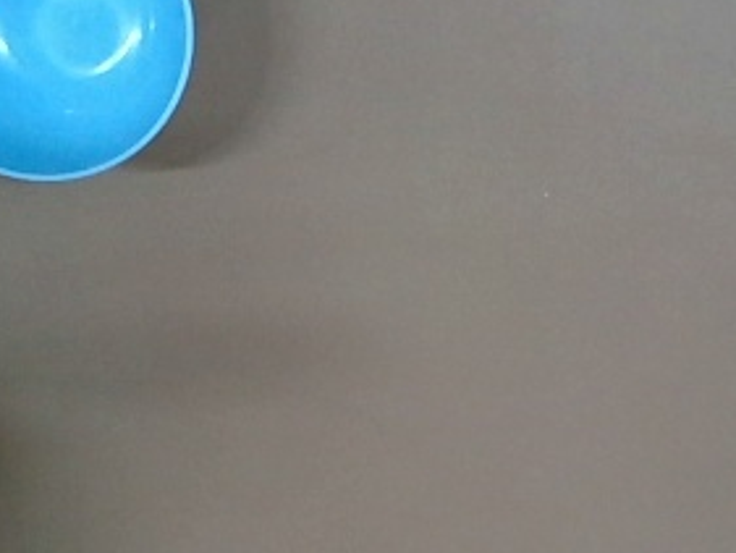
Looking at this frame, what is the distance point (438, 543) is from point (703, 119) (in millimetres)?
266

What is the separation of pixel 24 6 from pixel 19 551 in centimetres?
28.8

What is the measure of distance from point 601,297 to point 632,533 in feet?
0.453

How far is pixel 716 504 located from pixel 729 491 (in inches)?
0.40

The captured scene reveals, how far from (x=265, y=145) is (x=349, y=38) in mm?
67

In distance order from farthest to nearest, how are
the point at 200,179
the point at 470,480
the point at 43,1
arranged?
the point at 470,480, the point at 200,179, the point at 43,1

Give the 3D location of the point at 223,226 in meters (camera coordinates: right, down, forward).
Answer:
(-0.071, -0.025, 0.514)

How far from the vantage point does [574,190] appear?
1.656ft

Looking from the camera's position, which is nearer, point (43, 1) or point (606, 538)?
point (43, 1)

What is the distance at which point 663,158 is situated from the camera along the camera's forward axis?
1.640 feet

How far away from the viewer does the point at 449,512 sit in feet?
1.820

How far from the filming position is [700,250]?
1.681 feet

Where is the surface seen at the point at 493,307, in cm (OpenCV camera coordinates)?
(6.5, 1.6, 52.2)

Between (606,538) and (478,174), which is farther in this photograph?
(606,538)

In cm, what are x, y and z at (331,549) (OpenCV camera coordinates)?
(-1.9, 14.8, 56.2)

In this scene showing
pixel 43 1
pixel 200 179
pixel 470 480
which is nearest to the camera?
pixel 43 1

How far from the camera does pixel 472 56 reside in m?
0.488

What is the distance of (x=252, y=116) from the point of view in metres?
0.499

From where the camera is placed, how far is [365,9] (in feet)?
1.585

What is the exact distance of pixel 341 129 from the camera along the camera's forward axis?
0.499 metres

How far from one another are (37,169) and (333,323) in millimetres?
162

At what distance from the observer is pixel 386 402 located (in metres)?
0.537
